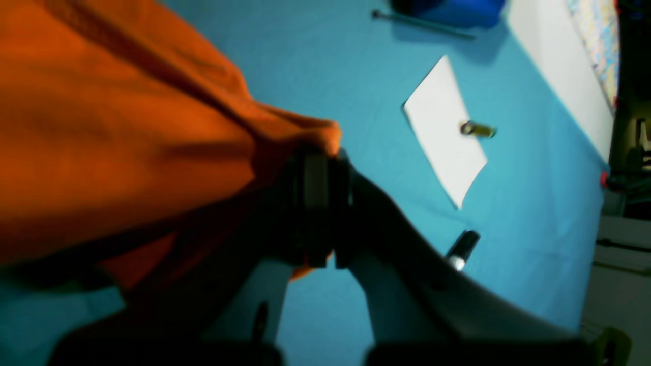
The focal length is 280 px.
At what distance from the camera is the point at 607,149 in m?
0.669

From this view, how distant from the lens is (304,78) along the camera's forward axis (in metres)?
0.178

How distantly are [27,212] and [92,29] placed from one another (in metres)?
0.076

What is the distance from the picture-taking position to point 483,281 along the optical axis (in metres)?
0.355

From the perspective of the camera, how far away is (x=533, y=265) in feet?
1.493

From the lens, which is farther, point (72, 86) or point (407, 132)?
point (407, 132)

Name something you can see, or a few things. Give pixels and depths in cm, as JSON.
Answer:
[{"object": "white paper", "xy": [445, 148], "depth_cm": 27.8}, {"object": "t-shirt", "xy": [101, 127], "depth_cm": 11.0}]

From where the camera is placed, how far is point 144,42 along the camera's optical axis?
11.4 cm

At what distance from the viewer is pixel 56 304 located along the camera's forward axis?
0.119 meters

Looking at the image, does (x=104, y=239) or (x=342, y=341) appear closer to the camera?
(x=104, y=239)

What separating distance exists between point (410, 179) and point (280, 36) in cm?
15.8

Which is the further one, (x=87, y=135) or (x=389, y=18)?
(x=389, y=18)

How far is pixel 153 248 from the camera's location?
0.426 ft

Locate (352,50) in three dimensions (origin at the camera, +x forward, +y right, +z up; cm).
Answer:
(19.9, 1.8, 9.5)

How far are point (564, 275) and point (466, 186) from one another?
1.452ft

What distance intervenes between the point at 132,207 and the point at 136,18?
3.16 inches

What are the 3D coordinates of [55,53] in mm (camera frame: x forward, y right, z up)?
(104, -103, 49)

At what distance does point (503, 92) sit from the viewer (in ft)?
1.112
